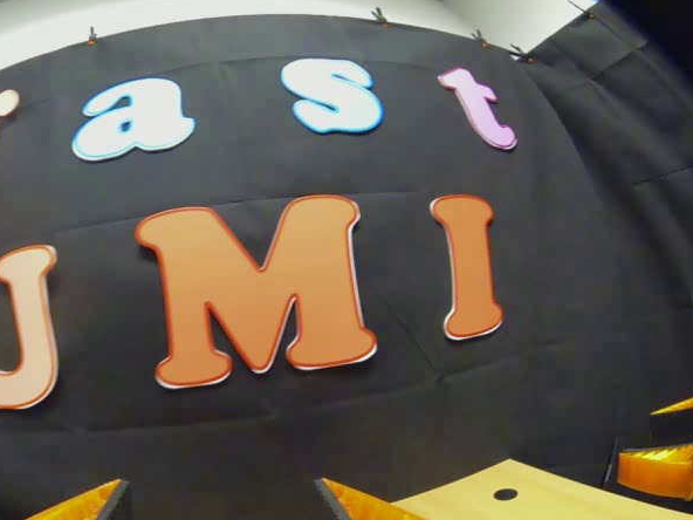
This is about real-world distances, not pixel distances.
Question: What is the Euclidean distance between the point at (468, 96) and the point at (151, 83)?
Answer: 80.3 centimeters.

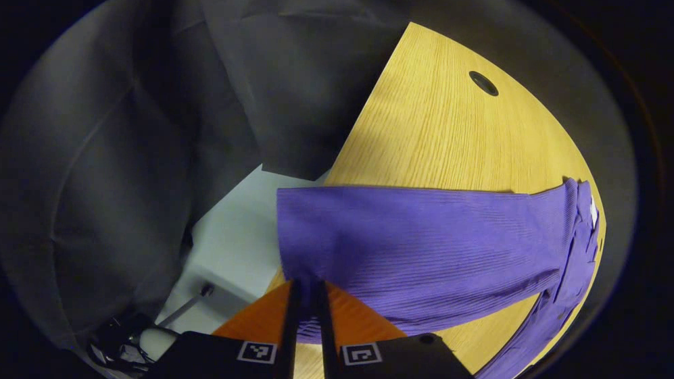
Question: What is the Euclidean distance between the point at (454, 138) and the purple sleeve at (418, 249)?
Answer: 12.2 centimeters.

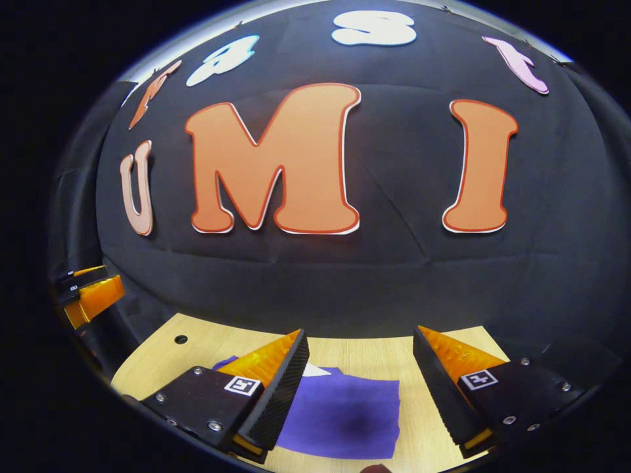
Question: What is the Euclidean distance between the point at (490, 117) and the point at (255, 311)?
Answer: 73.5 centimeters.

